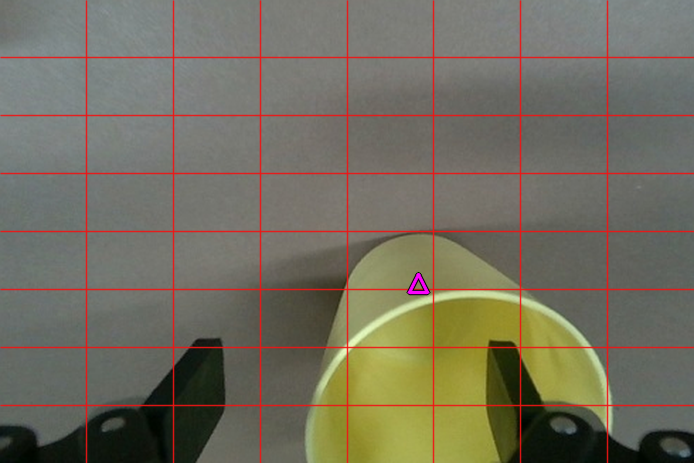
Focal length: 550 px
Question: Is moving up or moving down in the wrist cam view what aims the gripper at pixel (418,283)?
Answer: up

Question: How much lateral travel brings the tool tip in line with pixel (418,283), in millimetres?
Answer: 18 mm right

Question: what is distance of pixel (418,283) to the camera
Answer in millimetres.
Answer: approx. 136 mm

